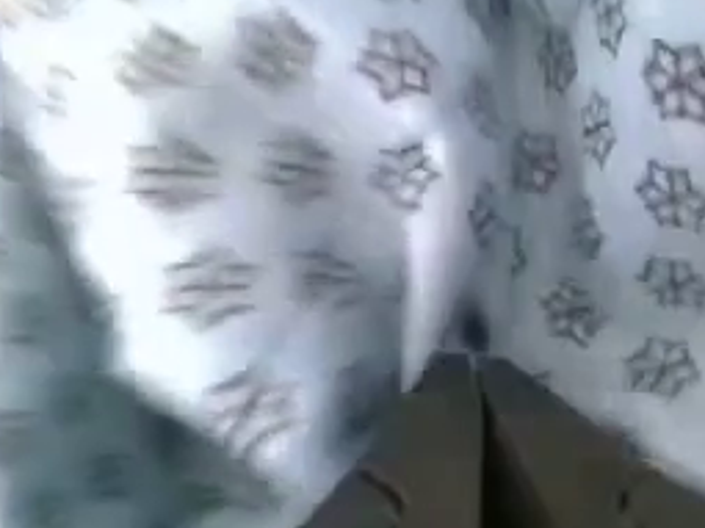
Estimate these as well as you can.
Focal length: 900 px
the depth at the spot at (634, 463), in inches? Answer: Close to 3.0 inches.
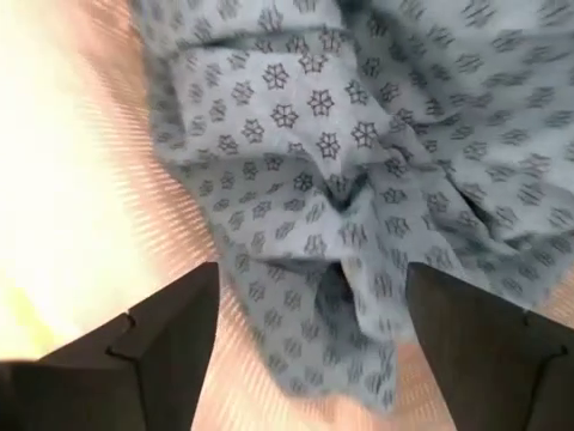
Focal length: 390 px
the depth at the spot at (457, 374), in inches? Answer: Close to 3.3 inches.
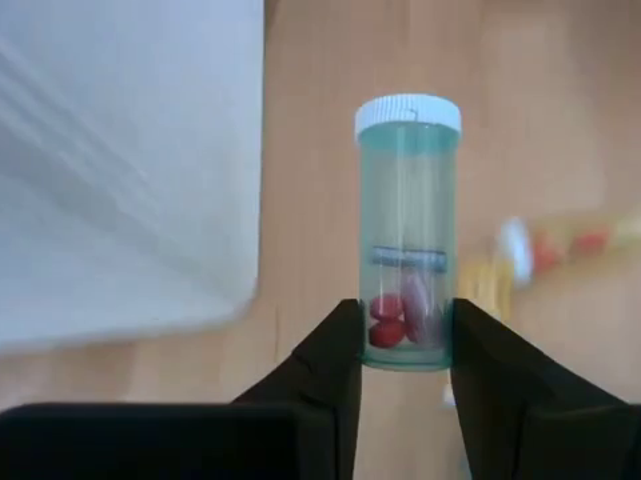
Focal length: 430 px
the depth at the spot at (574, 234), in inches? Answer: Close to 8.5 inches.
